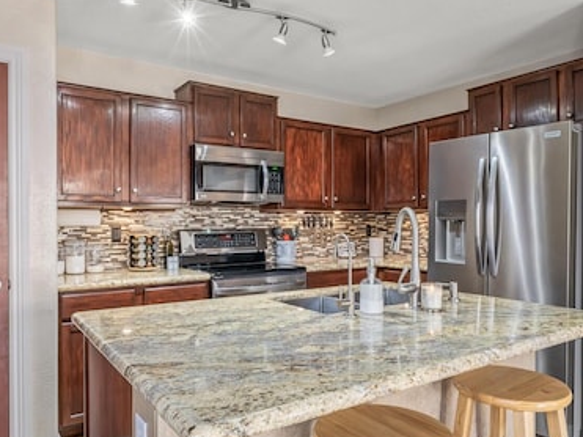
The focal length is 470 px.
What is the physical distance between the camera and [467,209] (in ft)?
10.7

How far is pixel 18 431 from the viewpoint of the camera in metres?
2.44

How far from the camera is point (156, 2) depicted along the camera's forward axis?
2654 mm

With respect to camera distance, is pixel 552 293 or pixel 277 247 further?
pixel 277 247

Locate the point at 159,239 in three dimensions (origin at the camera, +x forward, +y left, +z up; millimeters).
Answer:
(3814, 1074, -171)

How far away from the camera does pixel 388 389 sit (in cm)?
105

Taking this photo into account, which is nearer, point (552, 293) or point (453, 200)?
point (552, 293)

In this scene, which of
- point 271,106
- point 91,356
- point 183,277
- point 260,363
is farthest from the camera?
point 271,106

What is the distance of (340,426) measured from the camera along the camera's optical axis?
1.26 meters

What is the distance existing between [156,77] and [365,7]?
1829 mm

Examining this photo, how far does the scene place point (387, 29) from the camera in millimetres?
3063

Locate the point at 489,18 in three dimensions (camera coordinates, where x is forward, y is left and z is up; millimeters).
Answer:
(2888, -1201, 1218)

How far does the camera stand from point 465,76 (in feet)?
13.4

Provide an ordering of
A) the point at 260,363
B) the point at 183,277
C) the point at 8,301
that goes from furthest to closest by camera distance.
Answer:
the point at 183,277
the point at 8,301
the point at 260,363

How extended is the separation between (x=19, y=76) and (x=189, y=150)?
1.36 metres

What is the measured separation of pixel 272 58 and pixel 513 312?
2597mm

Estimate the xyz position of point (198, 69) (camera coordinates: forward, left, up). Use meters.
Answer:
(3.90, 0.77, 1.23)

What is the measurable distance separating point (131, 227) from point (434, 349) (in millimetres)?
2944

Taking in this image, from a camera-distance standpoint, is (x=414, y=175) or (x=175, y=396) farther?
(x=414, y=175)

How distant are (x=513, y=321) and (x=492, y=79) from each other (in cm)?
306

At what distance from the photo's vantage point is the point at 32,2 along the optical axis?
2509 millimetres

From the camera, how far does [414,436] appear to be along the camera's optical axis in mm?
1216

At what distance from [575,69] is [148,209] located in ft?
10.5
